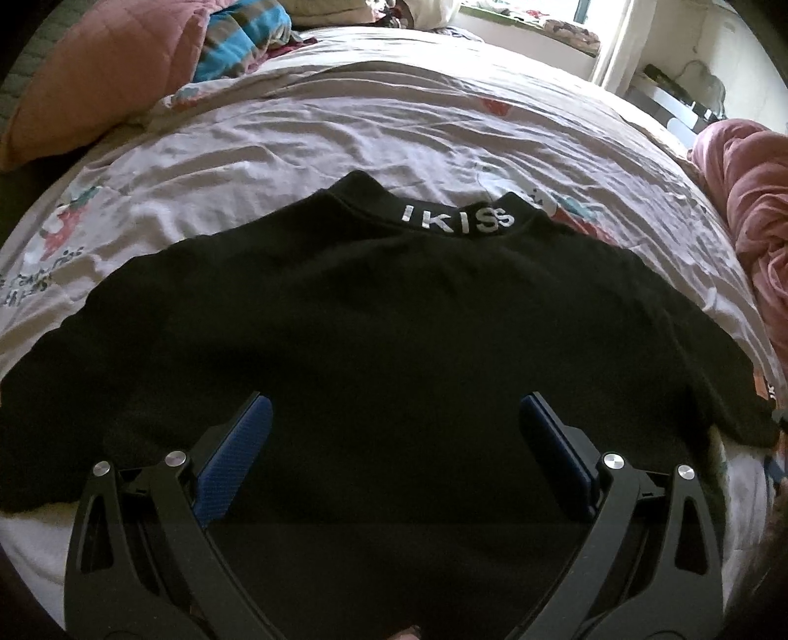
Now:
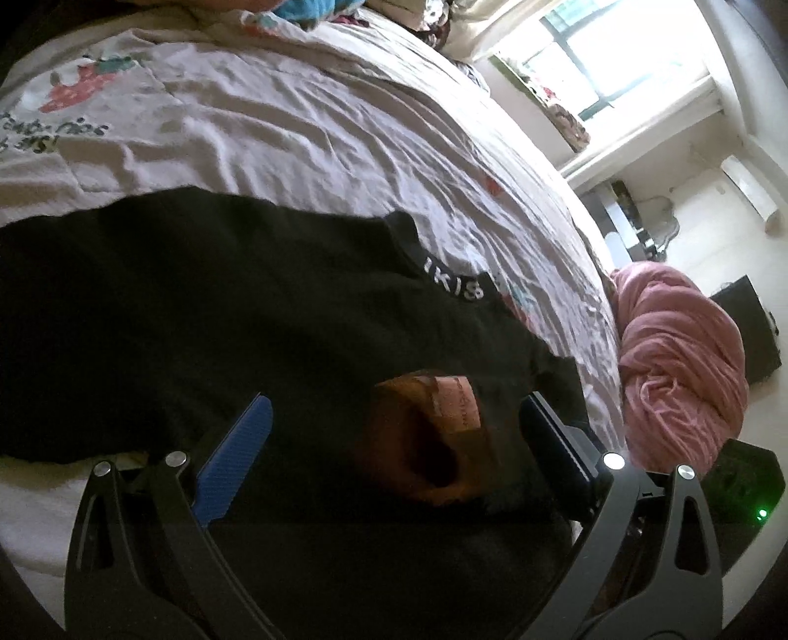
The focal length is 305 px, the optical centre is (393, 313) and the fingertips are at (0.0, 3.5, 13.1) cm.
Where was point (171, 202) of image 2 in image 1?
[116, 279]
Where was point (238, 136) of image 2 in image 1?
[180, 195]
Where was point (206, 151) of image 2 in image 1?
[150, 223]
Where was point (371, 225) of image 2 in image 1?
[310, 203]
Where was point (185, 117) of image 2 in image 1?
[132, 207]
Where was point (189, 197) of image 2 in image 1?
[129, 268]
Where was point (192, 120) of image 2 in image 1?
[137, 206]
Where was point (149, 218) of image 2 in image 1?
[105, 299]
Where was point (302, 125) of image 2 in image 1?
[238, 153]
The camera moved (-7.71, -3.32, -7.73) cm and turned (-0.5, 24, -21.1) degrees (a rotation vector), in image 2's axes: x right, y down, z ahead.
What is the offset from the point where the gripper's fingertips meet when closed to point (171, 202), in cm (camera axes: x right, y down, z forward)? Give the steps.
In image 1: (116, 279)
Lens distortion: too large to triangulate
Depth ≈ 13.6 cm
Right of the camera ≈ -13.2 cm
Down from the camera ≈ -6.6 cm
Offset = (right, down, depth) - fingertips = (-13.2, -6.6, 13.6) - (0.0, 3.5, 13.1) = (-13.2, -10.1, 0.5) cm
Between the fingers? no
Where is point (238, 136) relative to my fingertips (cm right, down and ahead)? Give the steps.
In image 1: (180, 195)
Lens distortion: too large to triangulate
Depth ≈ 19.7 cm
Right of the camera ≈ -12.8 cm
Down from the camera ≈ -14.7 cm
Offset = (right, down, depth) - fingertips = (-12.8, -14.7, 19.7) - (0.0, 3.5, 13.1) = (-12.8, -18.2, 6.6) cm
Between the fingers? no
